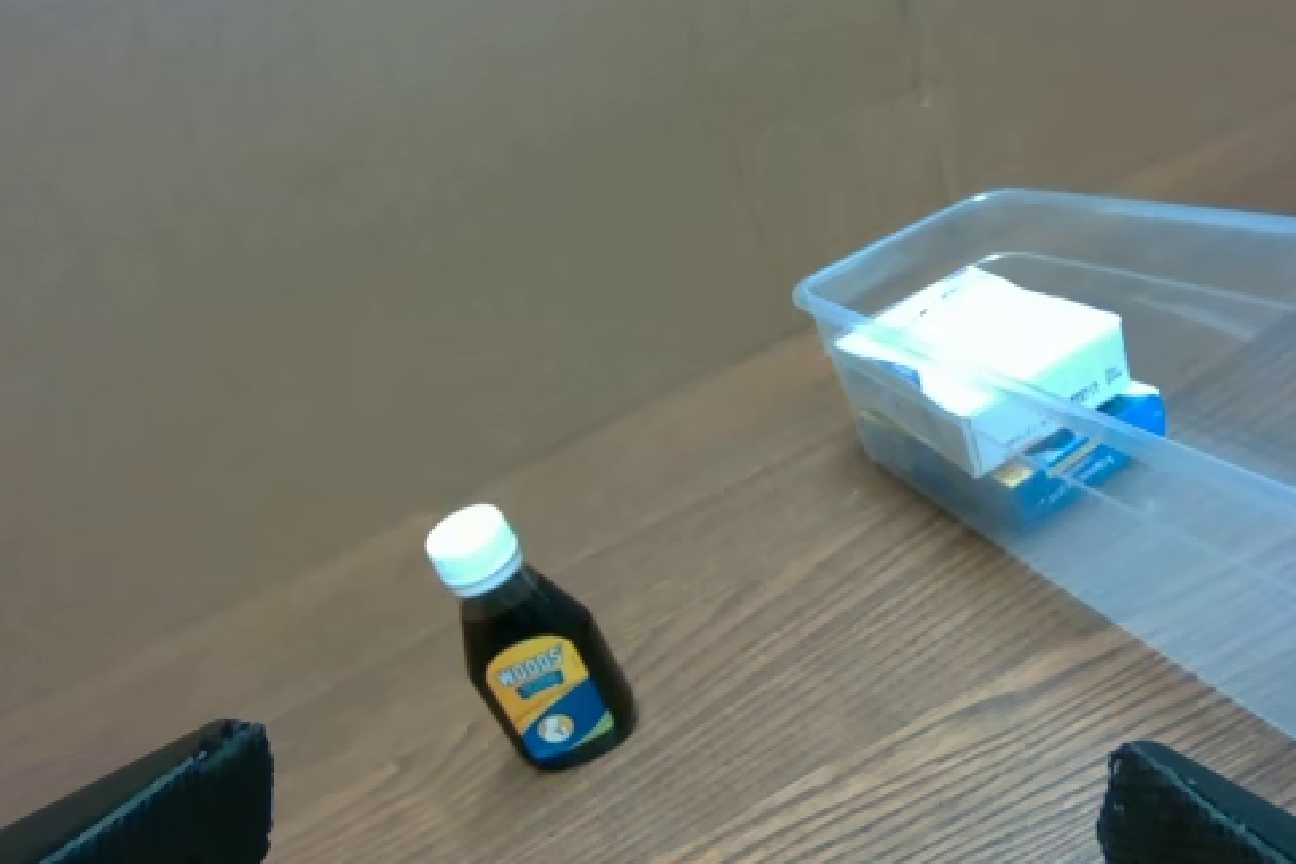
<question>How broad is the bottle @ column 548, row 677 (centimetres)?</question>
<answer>4.8 cm or so.</answer>
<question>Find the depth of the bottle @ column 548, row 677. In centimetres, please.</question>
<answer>Around 32.6 cm.</answer>
